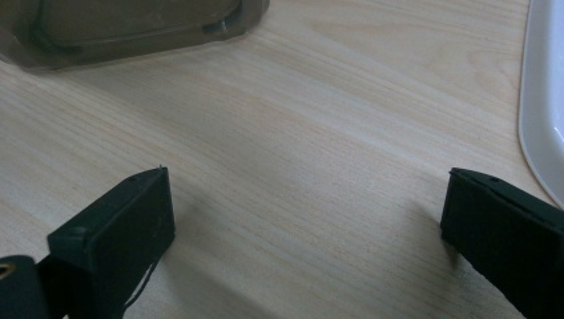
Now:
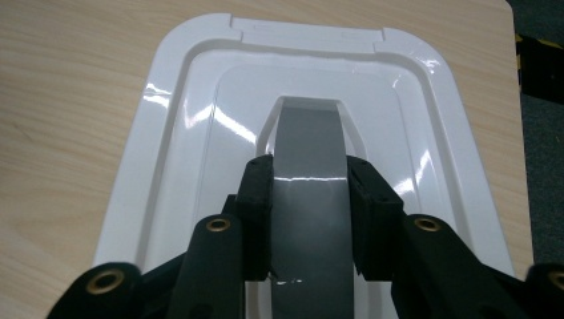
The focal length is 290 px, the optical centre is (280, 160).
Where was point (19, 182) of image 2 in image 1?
out of view
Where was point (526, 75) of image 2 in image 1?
out of view
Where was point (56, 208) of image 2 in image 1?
[349, 15]
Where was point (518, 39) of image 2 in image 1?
out of view
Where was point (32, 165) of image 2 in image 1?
out of view
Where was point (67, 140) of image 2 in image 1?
out of view
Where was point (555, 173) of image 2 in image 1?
out of view
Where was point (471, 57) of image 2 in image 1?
out of view
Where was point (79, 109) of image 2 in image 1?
out of view
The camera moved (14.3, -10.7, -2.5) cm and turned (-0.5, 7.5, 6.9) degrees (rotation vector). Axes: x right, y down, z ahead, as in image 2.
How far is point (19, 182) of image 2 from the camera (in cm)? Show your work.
Match in image 1: out of view, so can't triangulate
Estimated depth ≈ 18.0 cm
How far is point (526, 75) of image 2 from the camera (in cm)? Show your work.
Match in image 1: out of view, so can't triangulate
Estimated depth ≈ 109.9 cm
